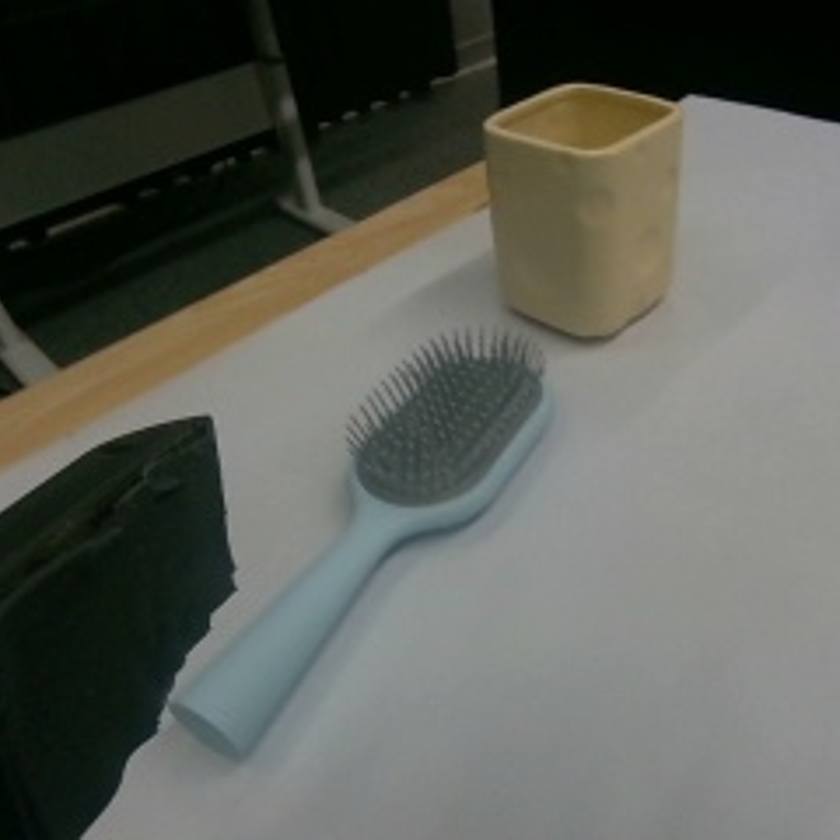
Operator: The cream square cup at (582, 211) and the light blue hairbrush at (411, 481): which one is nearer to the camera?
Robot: The light blue hairbrush
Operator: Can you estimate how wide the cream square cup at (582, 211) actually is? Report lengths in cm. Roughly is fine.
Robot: Approximately 10 cm
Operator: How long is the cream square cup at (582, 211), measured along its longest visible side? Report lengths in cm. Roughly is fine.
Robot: Approximately 14 cm
